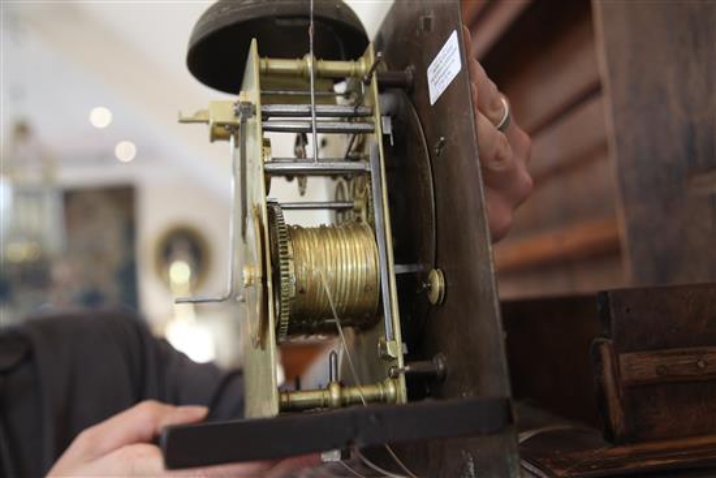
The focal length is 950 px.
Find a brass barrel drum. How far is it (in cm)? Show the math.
Pixel: (323, 276)
Edges: (276, 205), (346, 326)
Apparent size = √((346 - 276)² + (326 - 205)²) = 140 px
Actual size ≈ 7.0 cm
Depth = focal length × actual size / apparent size = 950 × 7.0 / 140 = 47.5 cm
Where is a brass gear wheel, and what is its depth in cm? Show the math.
Pixel: (281, 270)
Edges: (277, 205), (285, 339)
Apparent size = √((285 - 277)² + (339 - 205)²) = 134 px
Actual size ≈ 6.5 cm
Depth = focal length × actual size / apparent size = 950 × 6.5 / 134 = 46.1 cm
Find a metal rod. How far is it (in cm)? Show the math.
Pixel: (380, 241)
Edges: (372, 142), (388, 340)
Apparent size = √((388 - 372)² + (340 - 142)²) = 199 px
Actual size ≈ 9.8 cm
Depth = focal length × actual size / apparent size = 950 × 9.8 / 199 = 46.8 cm
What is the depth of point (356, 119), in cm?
50.0
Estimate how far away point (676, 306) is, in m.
0.477
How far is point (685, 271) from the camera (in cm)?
64.0
